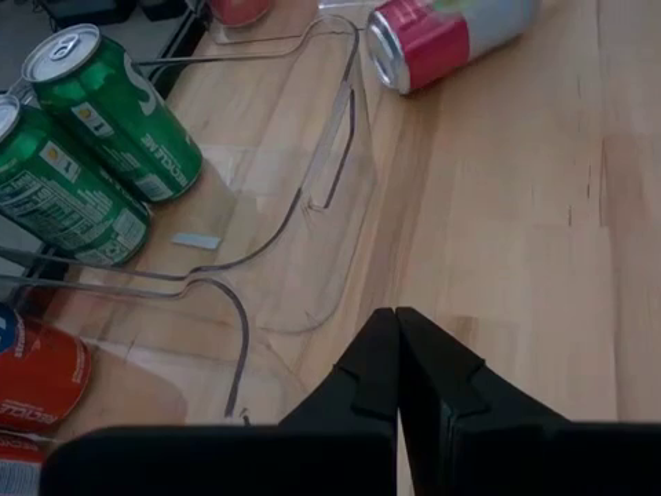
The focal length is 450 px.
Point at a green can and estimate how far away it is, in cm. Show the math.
Pixel: (94, 91)
Edges: (86, 145), (149, 81)
Span in pixels = √((149 − 86)² + (145 − 81)²) = 90 px
Real span ≈ 6.0 cm
Depth = focal length × real span ÷ span in pixels = 450 × 6.0 ÷ 90 = 30.0 cm
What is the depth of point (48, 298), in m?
0.34
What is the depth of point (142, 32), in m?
2.36
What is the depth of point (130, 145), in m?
0.31
